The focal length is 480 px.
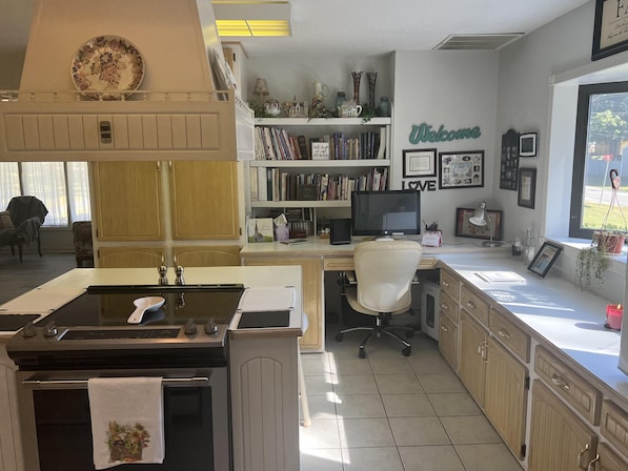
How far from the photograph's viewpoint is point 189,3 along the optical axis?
1974 millimetres

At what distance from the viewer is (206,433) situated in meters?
1.88

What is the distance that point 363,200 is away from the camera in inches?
154

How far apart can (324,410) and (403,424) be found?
49 centimetres

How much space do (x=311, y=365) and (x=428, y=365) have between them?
874 mm

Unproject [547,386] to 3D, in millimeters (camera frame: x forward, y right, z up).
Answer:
(2034, 1002, -647)

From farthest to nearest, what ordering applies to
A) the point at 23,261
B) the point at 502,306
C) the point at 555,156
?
the point at 23,261, the point at 555,156, the point at 502,306

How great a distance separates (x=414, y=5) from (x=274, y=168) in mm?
1813

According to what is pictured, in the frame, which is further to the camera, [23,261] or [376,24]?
[23,261]

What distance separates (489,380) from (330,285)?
78.1 inches

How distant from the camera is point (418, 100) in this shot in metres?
3.97

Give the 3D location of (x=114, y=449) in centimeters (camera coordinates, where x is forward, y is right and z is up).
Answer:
(184, -76, -82)

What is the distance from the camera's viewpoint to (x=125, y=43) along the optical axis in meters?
2.00

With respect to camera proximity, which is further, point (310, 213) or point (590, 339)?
point (310, 213)

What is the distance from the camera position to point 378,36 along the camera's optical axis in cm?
346

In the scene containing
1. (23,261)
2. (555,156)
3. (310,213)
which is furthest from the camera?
(23,261)

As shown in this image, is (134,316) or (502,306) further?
(502,306)

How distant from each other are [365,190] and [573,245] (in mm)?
1644

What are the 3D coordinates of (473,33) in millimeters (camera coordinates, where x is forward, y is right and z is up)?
(3347, 1135, 1438)

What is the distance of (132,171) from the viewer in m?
3.58

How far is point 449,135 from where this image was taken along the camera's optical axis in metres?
4.02

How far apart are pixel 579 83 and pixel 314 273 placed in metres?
2.19

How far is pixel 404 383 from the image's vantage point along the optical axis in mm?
3298
